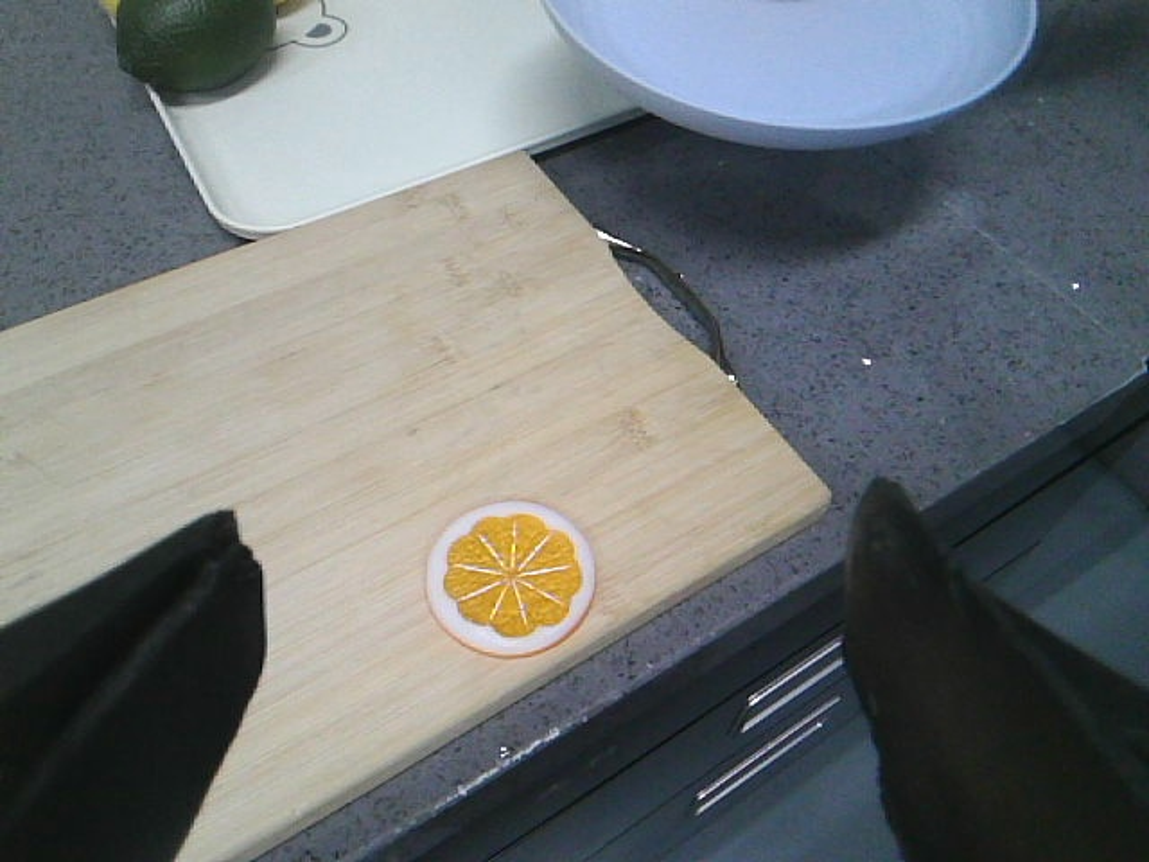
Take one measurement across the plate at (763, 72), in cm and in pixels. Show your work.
True size ≈ 16.8 cm
Edge pixels: (605, 74), (1009, 74)
Size in pixels = 1009 - 605 = 404 px
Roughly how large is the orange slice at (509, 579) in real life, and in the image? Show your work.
True size ≈ 5.7 cm
Edge pixels: (428, 579), (593, 579)
Size in pixels = 593 - 428 = 165 px
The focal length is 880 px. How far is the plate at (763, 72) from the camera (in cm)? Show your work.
Distance = focal length · true size / size in pixels = 880 · 16.8 / 404 = 36.6 cm
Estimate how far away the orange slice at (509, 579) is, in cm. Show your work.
Distance = focal length · true size / size in pixels = 880 · 5.7 / 165 = 30.4 cm
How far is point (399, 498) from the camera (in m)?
0.325
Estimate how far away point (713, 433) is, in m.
0.346
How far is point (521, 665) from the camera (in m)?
0.288
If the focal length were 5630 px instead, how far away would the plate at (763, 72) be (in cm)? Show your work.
Distance = focal length · true size / size in pixels = 5630 · 16.8 / 404 = 234.1 cm
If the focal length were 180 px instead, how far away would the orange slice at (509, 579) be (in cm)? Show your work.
Distance = focal length · true size / size in pixels = 180 · 5.7 / 165 = 6.2 cm
